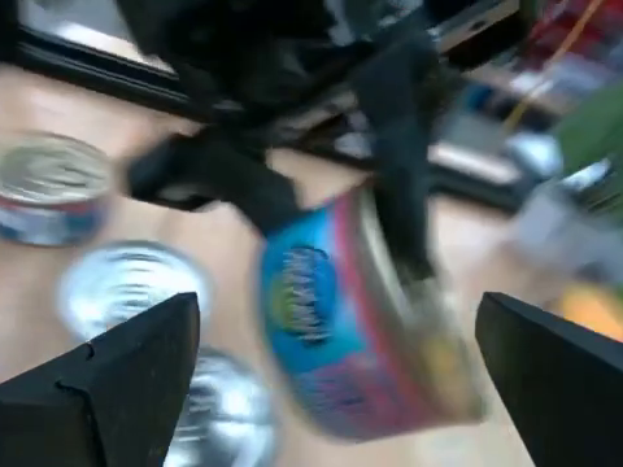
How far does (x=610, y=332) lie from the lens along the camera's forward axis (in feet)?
1.110

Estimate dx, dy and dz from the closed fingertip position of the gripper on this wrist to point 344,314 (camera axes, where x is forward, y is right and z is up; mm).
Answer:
(4, 3, -3)

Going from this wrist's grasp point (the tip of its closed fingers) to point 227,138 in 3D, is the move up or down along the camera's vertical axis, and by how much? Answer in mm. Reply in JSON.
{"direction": "up", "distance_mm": 60}

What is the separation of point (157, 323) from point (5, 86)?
472 mm

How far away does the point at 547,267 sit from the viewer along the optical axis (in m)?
0.413

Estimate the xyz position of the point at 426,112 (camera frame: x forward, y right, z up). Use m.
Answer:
(0.156, 0.042, 0.045)

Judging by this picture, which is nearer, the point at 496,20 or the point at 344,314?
the point at 344,314

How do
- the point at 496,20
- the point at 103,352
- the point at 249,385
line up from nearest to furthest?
the point at 103,352, the point at 496,20, the point at 249,385

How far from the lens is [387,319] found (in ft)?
0.355

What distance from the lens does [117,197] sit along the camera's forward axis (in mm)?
351

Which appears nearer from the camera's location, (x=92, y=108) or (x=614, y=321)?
(x=614, y=321)

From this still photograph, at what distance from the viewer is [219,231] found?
0.366 metres

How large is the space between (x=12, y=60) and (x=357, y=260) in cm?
51.3

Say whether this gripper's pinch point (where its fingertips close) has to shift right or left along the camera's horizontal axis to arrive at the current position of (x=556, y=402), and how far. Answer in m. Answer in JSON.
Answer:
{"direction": "right", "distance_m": 0.039}

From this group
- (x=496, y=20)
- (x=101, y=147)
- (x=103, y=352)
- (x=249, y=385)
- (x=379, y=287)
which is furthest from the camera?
(x=101, y=147)

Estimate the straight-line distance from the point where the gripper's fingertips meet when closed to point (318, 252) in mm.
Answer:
19

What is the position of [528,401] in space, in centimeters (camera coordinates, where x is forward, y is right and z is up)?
(8.6, 4.4, -3.4)

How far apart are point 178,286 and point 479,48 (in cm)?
20.0

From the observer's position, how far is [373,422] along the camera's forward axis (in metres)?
0.118

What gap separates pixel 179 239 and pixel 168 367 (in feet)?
0.887

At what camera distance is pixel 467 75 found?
19.0 cm

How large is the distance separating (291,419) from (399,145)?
0.619ft

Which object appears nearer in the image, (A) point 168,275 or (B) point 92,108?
(A) point 168,275

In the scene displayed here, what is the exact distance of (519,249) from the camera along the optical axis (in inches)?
20.80

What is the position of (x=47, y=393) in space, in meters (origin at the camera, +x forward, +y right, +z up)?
(0.056, -0.036, -0.022)

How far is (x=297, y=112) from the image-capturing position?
0.580 ft

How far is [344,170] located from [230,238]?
22.2 cm
